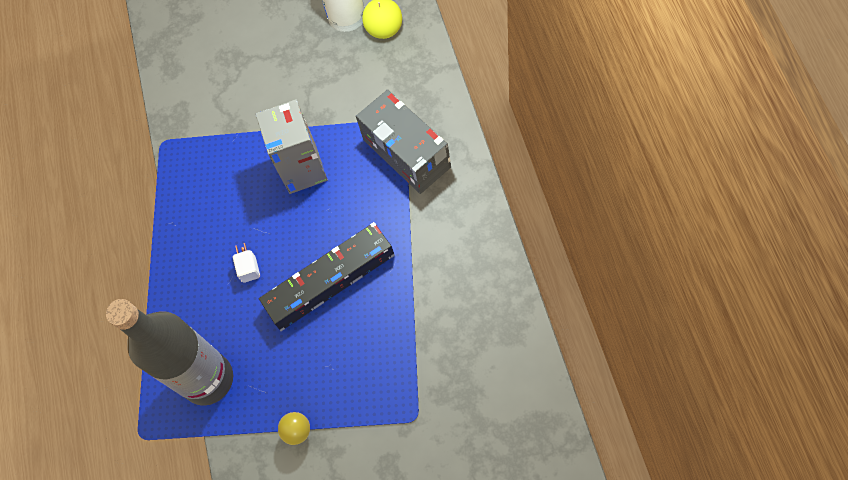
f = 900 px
Say the depth of the ball @ (294, 428).
3.9 feet, roughly.
Is the gap between the camera and the point at (263, 447) smaller than 2 feet?
No.
How far does the box @ (404, 141) lie from the point of view of this shot?
Looks like 4.2 feet.
Estimate depth: the plug @ (246, 265).
It's about 4.2 feet away.
depth from camera for the point at (647, 73)
Estimated at 3.7 feet.
So how far away from us is the point at (320, 355) in this picture?
It's about 4.1 feet away.
